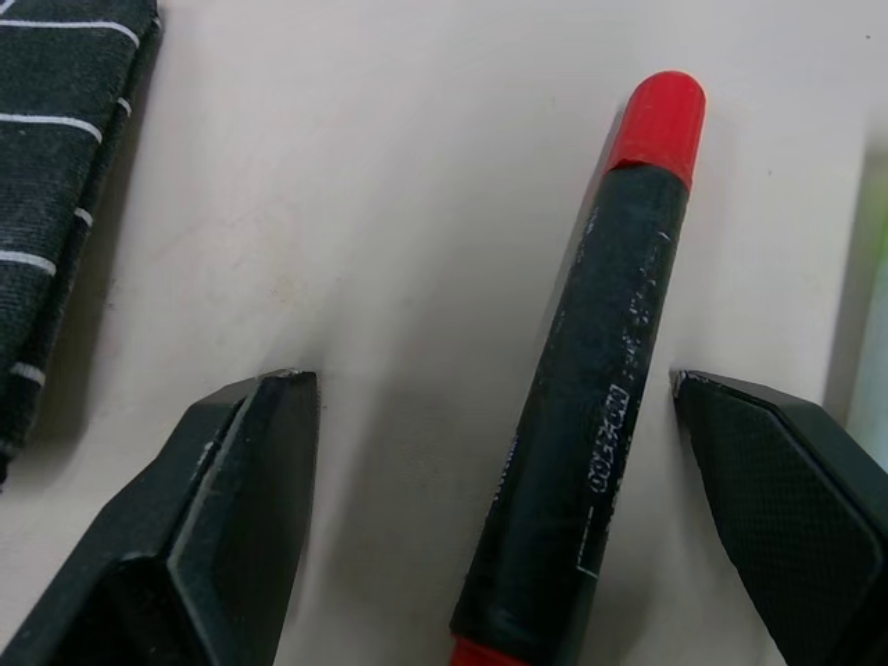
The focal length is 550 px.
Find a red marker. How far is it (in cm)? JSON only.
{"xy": [611, 348], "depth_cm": 8.9}
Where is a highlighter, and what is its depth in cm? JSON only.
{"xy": [880, 319], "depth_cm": 10.4}
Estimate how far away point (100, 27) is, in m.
0.118
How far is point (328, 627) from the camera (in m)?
0.086
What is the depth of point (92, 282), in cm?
10.5
